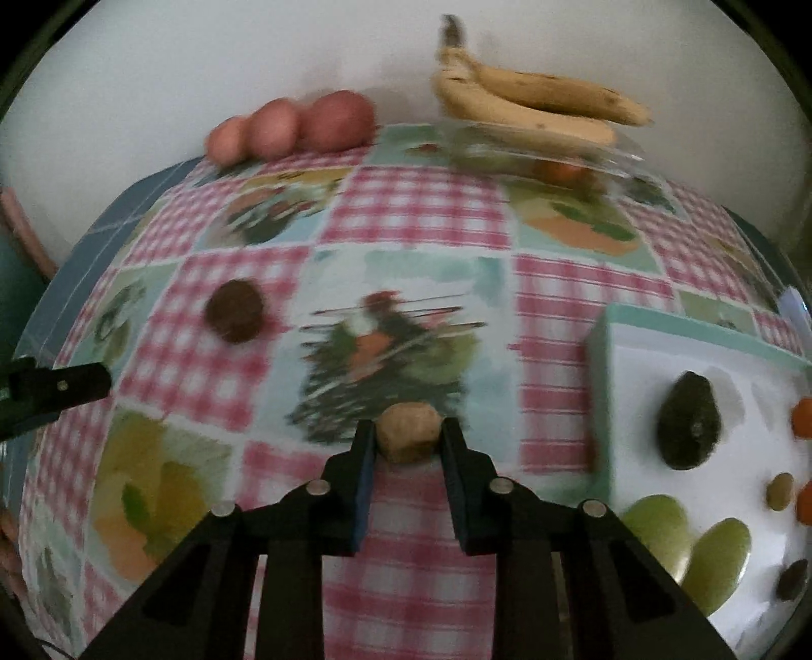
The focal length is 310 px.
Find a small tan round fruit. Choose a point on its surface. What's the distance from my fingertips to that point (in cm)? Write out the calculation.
Where the fingertips would meet: pixel (407, 434), depth: about 12.9 cm
Small tan round fruit: pixel (410, 431), depth: about 10.6 cm
Ahead = object depth - fingertip depth = 10.6 - 12.9 = -2.3 cm
Right of the fingertips: about 0.1 cm
Down from the fingertips: about -0.8 cm
Total distance = sqrt(ahead^2 + right^2 + down^2) = sqrt((-2.3)^2 + 0.1^2 + (-0.8)^2) = 2.4 cm
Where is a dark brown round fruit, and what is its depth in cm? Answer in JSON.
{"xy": [234, 311], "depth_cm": 14.1}
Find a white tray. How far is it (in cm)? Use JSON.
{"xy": [603, 350], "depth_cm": 11.5}
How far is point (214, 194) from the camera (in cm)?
25.8
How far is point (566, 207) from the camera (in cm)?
20.5
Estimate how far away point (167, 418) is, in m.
0.137
